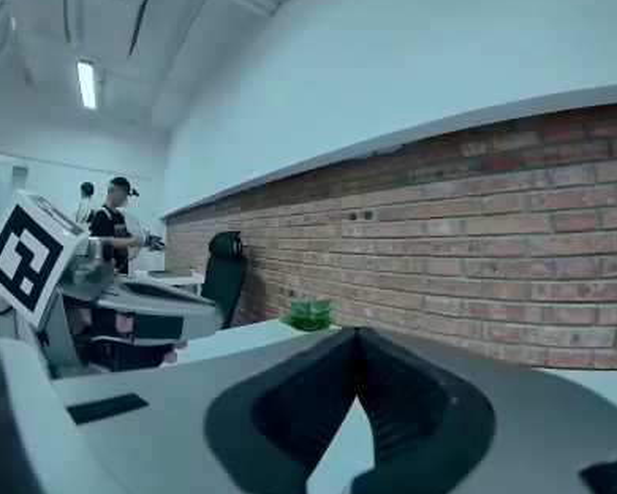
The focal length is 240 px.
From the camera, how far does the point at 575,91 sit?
0.234m

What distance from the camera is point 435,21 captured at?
17.98 inches

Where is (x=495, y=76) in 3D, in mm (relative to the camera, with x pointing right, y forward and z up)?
(427, 362, 398)

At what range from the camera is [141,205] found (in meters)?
3.710

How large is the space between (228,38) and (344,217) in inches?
96.70

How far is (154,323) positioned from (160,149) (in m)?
4.688

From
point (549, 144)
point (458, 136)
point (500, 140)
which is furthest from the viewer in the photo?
point (458, 136)

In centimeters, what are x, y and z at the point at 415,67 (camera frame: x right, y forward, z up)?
(29.1, 52.7, 52.3)

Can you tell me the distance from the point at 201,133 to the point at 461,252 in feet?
8.150

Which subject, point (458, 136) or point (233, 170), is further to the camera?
point (233, 170)

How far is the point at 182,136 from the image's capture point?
3037mm

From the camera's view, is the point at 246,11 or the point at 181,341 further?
the point at 246,11

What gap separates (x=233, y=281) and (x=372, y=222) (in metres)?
0.879

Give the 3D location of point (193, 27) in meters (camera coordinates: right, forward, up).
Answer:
(-1.305, 1.806, 2.116)

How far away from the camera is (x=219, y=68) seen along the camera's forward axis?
2171mm

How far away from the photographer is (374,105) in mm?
649

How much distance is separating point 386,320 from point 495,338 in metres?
0.354

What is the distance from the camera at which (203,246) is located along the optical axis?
2.313 meters

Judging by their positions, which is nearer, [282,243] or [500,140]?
[500,140]

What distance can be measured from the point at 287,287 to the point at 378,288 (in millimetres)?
546

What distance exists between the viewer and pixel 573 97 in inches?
9.90

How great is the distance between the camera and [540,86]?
28.9cm

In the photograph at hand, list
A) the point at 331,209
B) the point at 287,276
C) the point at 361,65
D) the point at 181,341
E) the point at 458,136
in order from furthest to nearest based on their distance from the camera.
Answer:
the point at 287,276 → the point at 331,209 → the point at 361,65 → the point at 458,136 → the point at 181,341
